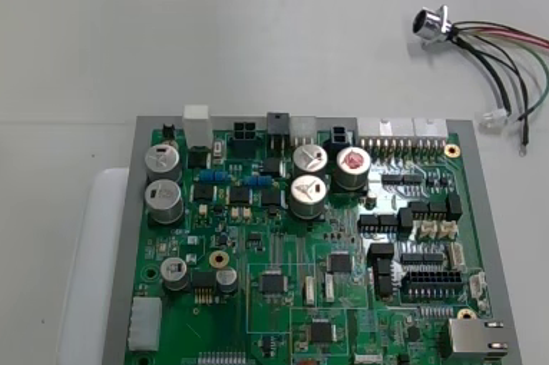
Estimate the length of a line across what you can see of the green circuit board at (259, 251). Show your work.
Actual span ≈ 17.0 cm
Edges: (138, 251), (479, 251)
Span in the image = 479 − 138 = 341 px
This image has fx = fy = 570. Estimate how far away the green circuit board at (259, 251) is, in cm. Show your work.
Depth = focal length × actual span ÷ span in the image = 570 × 17.0 ÷ 341 = 28.4 cm
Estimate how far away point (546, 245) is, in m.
0.457
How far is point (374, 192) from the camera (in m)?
0.294
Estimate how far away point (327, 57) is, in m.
0.550
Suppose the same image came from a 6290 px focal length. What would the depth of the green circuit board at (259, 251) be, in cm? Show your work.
Depth = focal length × actual span ÷ span in the image = 6290 × 17.0 ÷ 341 = 313.6 cm
